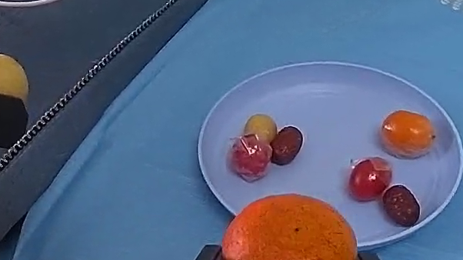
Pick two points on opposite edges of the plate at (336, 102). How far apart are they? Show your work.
True span ≈ 20.0 cm
Edge pixels: (207, 116), (458, 183)
Span in the image = √((458 - 207)² + (183 - 116)²) = 260 px
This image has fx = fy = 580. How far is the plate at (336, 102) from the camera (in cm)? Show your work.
Distance from the camera = focal length · true span / span in the image = 580 · 20.0 / 260 = 44.6 cm
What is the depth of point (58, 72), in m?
0.425
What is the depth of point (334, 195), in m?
0.418
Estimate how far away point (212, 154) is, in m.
0.437
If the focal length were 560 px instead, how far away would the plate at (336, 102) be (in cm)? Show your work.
Distance from the camera = focal length · true span / span in the image = 560 · 20.0 / 260 = 43.1 cm
